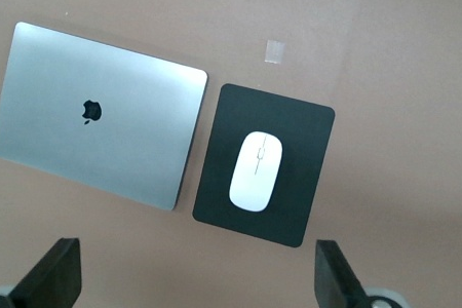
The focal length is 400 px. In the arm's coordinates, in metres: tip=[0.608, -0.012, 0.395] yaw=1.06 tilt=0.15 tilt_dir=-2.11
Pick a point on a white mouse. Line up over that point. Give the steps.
White mouse: pixel (260, 153)
Spot straight below the gripper: (259, 118)
Offset right in the image ≈ 0.000 m
Offset up in the image ≈ -0.048 m
Image right, in the arm's axes = (cos(yaw), sin(yaw)) = (cos(1.06), sin(1.06)) = (0.489, 0.872)
Image up, in the arm's axes = (-sin(yaw), cos(yaw)) = (-0.872, 0.489)
Move = offset right × image right + offset up × image up = 0.000 × (0.489, 0.872) + (-0.048) × (-0.872, 0.489) = (0.042, -0.023) m
Goal = tip + move = (0.608, -0.012) + (0.042, -0.023) = (0.650, -0.035) m
Distance to move = √(0.042² + (-0.023)²) = 0.048 m
Already lined up (within 0.02 m)? 0.048 ≥ 0.02, so no
